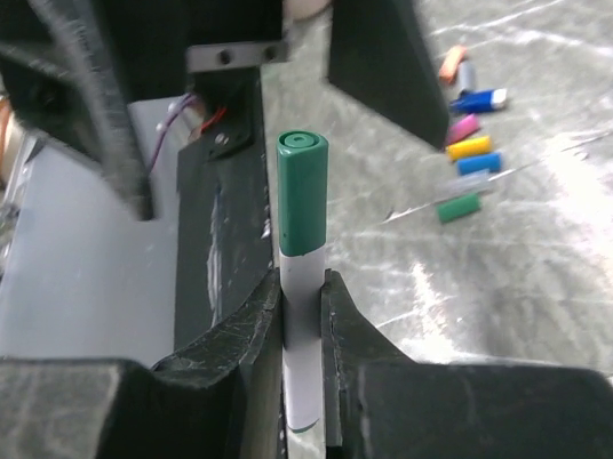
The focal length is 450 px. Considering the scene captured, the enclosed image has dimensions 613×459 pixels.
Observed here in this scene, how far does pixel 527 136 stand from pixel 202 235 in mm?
316

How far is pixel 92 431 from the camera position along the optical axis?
3.3 cm

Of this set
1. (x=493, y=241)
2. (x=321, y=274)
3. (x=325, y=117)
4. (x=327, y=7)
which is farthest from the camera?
(x=327, y=7)

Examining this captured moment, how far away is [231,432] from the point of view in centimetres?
6.2

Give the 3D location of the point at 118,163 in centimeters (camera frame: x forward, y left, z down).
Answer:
(10.0, 4.1, -1.5)

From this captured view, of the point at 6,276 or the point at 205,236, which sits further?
the point at 6,276

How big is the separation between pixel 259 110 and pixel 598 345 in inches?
15.39

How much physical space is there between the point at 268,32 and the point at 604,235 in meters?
0.232

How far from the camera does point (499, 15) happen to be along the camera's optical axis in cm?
37.7

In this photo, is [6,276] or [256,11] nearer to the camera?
[256,11]

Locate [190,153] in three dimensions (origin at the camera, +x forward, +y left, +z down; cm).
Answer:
(54.2, 13.9, -9.1)

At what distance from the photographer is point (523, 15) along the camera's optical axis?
0.363 m

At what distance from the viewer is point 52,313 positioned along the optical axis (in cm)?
57.9

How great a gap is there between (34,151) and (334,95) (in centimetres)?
65.2

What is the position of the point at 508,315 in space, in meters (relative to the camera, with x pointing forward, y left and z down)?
(0.283, -0.129, 0.055)

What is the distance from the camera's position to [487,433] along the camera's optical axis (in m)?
0.030

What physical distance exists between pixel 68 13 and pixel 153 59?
0.187ft

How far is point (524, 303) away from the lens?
28.0cm

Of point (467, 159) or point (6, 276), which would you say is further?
point (6, 276)

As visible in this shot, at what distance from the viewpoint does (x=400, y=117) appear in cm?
15.7

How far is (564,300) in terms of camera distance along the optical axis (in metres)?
0.268

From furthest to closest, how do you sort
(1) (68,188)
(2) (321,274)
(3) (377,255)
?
(1) (68,188)
(3) (377,255)
(2) (321,274)

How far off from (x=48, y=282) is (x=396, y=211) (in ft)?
1.637
